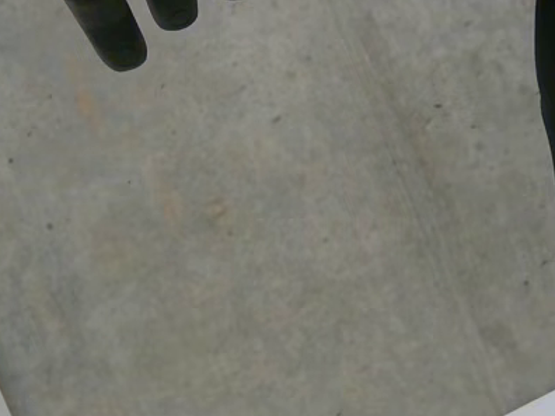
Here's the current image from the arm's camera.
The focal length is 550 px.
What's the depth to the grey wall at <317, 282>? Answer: 719mm.
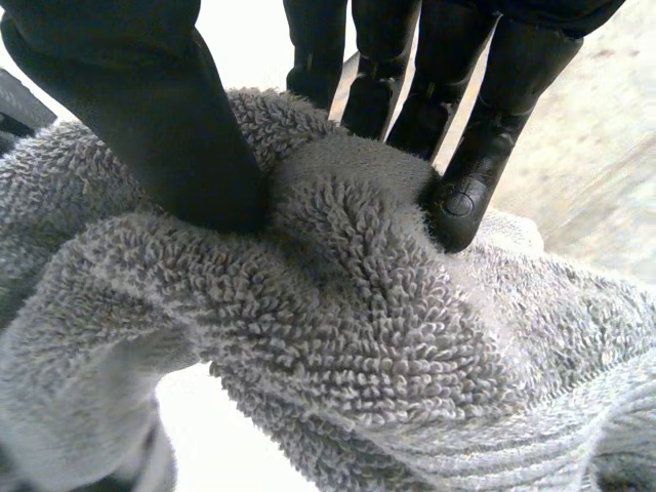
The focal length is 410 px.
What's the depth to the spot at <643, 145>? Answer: 598mm.
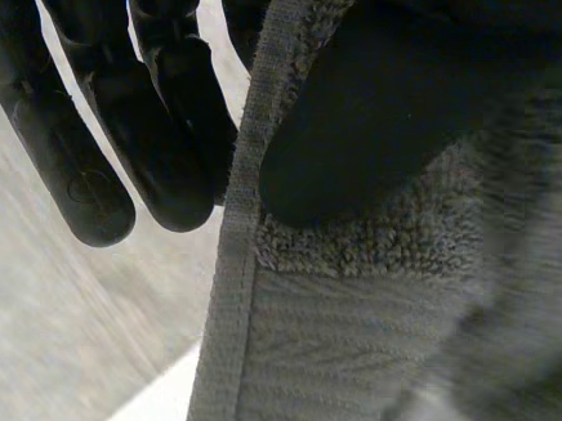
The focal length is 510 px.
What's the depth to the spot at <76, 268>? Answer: 498mm.
